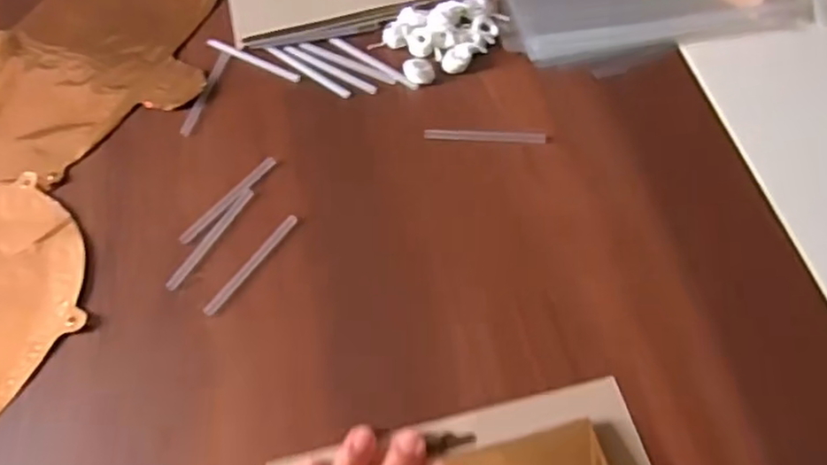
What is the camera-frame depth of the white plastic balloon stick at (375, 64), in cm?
49.0
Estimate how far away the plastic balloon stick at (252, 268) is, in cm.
40.9
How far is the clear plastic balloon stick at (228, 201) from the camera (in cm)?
43.1
